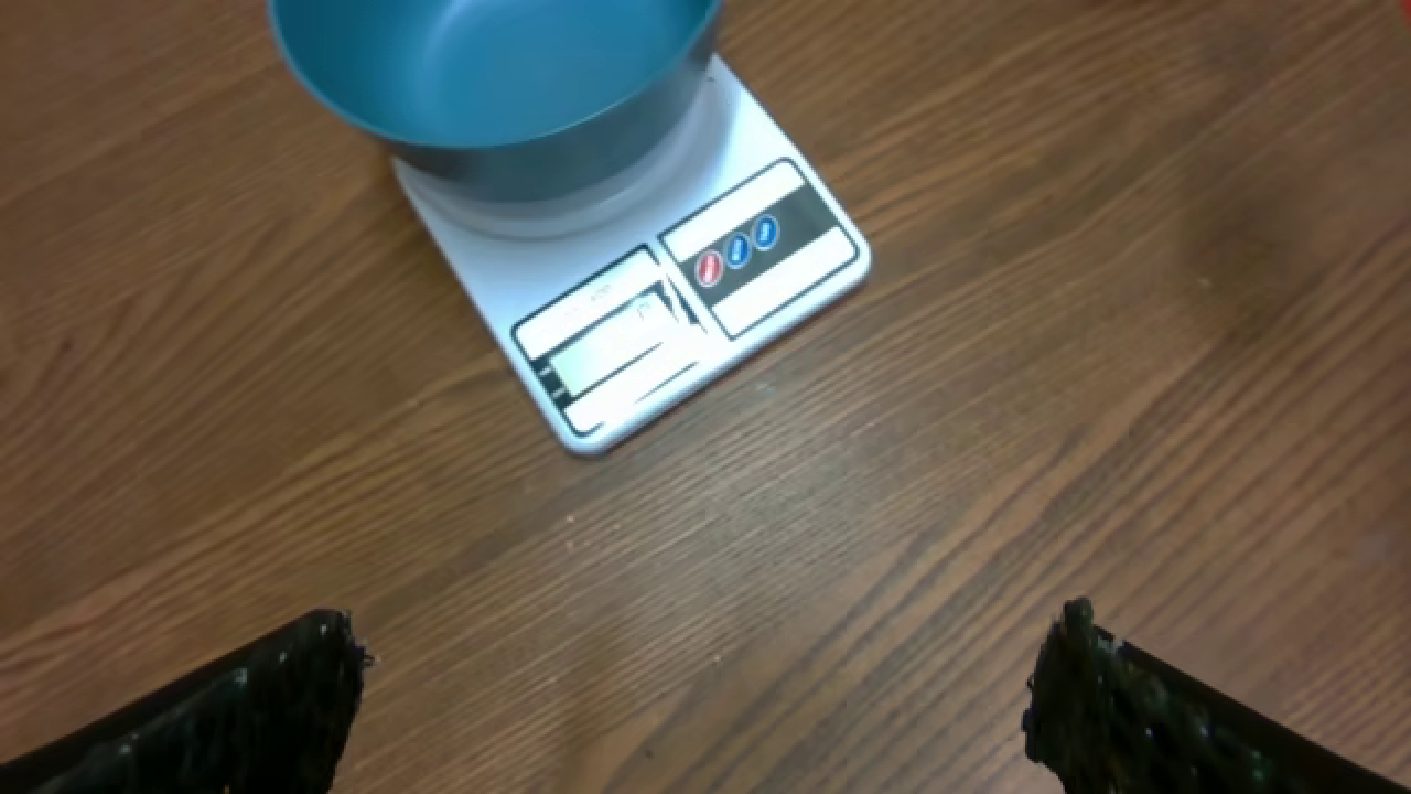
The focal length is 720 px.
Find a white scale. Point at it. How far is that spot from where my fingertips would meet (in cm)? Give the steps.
Where the fingertips would meet: pixel (700, 651), depth ≈ 9.5 cm
White scale: pixel (633, 279), depth ≈ 29.8 cm
Forward = object depth − fingertip depth = 29.8 − 9.5 = 20.3 cm
Right of the fingertips ≈ -3.0 cm
Down from the fingertips ≈ -8.3 cm
Straight-line distance = √(forward² + right² + down²) = √(20.3² + (-3.0)² + (-8.3)²) = 22.1 cm
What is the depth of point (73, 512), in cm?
30.7
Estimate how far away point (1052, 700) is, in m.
0.10
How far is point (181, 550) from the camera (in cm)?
29.9
